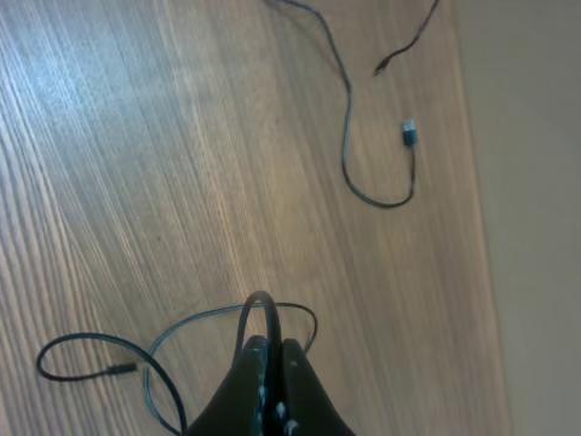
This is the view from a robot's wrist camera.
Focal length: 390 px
depth to pixel (333, 388): 44.8 centimeters.
depth to pixel (64, 41): 29.9 centimeters.
distance camera to pixel (280, 30): 39.1 centimeters.
camera-to-pixel (571, 42) distance: 41.6 centimeters.
